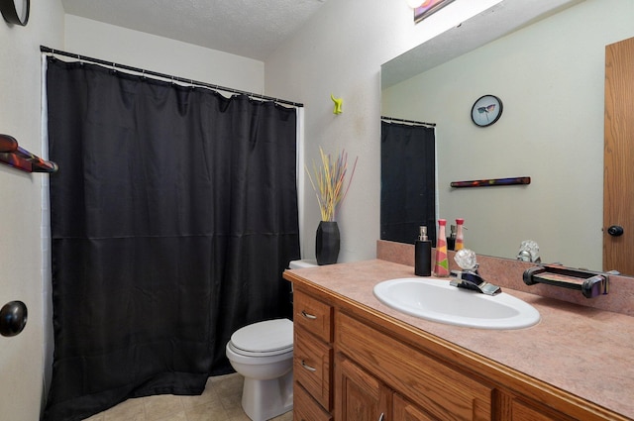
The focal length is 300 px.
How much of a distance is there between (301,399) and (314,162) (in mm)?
1495

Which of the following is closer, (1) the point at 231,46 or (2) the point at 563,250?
(2) the point at 563,250

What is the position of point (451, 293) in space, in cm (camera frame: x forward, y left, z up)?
(103, -47, -29)

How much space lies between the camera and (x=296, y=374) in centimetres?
123

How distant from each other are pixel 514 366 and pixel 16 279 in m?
1.56

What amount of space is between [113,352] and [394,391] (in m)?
1.70

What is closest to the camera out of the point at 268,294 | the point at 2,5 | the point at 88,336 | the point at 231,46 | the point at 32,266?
the point at 2,5

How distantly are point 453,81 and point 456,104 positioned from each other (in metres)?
0.10

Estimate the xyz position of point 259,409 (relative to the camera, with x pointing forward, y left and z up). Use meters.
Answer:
(1.57, 0.31, -1.06)

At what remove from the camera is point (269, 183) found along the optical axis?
2.14 meters

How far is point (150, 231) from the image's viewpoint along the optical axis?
5.96ft

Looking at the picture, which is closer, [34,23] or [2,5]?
[2,5]

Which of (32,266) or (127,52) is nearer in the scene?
(32,266)

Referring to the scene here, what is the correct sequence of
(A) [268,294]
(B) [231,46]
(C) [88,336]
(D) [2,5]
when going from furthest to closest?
(B) [231,46], (A) [268,294], (C) [88,336], (D) [2,5]

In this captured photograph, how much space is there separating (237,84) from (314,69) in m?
0.97

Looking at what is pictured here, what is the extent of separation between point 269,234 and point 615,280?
1.76 m

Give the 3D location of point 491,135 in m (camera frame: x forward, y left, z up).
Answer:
(1.17, -0.69, 0.30)

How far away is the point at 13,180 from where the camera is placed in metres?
1.09

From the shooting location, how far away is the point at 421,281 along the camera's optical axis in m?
1.12

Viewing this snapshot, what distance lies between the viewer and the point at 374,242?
165 centimetres

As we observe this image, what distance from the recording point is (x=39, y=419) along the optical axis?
57.5 inches

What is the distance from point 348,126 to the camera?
1827mm

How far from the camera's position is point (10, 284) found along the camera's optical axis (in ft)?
3.32
